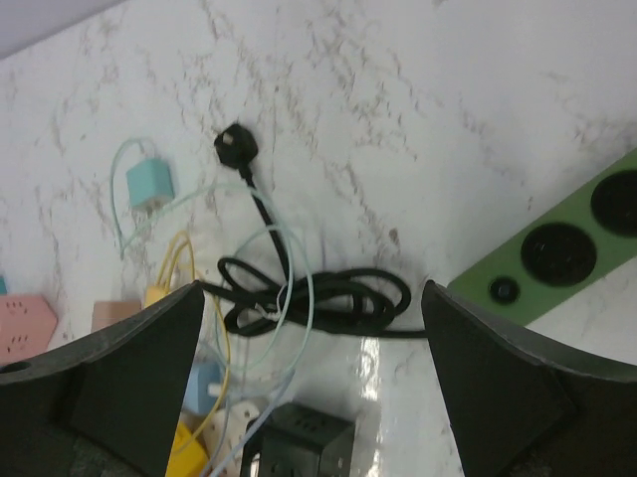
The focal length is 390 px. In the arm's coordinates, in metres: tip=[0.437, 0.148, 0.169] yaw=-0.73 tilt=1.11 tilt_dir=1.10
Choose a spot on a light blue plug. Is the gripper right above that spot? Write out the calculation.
Light blue plug: at (149, 179)
Where the gripper would land: (404, 301)
Error right in the picture ≈ -0.250 m
Error up in the picture ≈ 0.125 m
Picture right, in the arm's axes = (cos(yaw), sin(yaw)) = (cos(-0.73), sin(-0.73)) = (0.745, -0.667)
Picture up, in the arm's axes = (-sin(yaw), cos(yaw)) = (0.667, 0.745)
Move = error right * picture right + error up * picture up = -0.250 * (0.745, -0.667) + 0.125 * (0.667, 0.745) = (-0.103, 0.260) m
Goal = tip + move = (0.437, 0.148) + (-0.103, 0.260) = (0.334, 0.408) m
Length of the move = sqrt((-0.103)^2 + 0.260^2) = 0.280 m
Lined up (within 0.02 m)? 0.280 >= 0.02, so no
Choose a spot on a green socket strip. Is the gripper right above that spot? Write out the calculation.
Green socket strip: at (584, 238)
Where the gripper would land: (404, 301)
Error right in the picture ≈ 0.107 m
Error up in the picture ≈ 0.032 m
Picture right, in the arm's axes = (cos(yaw), sin(yaw)) = (cos(-0.73), sin(-0.73)) = (0.745, -0.667)
Picture up, in the arm's axes = (-sin(yaw), cos(yaw)) = (0.667, 0.745)
Move = error right * picture right + error up * picture up = 0.107 * (0.745, -0.667) + 0.032 * (0.667, 0.745) = (0.101, -0.048) m
Goal = tip + move = (0.437, 0.148) + (0.101, -0.048) = (0.538, 0.100) m
Length of the move = sqrt(0.101^2 + (-0.048)^2) = 0.112 m
Lined up (within 0.02 m)? 0.112 >= 0.02, so no
